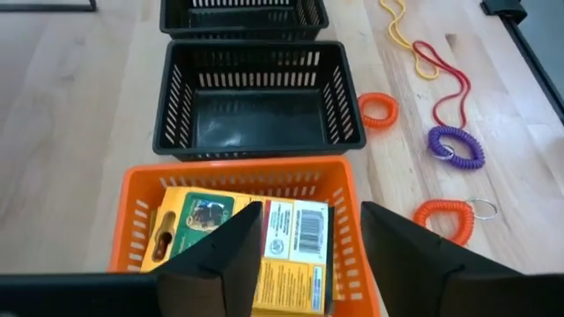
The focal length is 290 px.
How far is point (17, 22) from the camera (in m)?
0.312
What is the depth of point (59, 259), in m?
0.211
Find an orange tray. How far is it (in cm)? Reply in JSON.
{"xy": [312, 179], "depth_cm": 21.2}
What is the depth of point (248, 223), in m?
0.085
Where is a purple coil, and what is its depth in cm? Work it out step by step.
Location: (472, 163)
Edges: (429, 131), (484, 163)
Apparent size = √((484 − 429)² + (163 − 131)²) = 64 px
Physical size ≈ 5.8 cm
Distance from the camera = focal length × physical size / apparent size = 290 × 5.8 / 64 = 26.3 cm
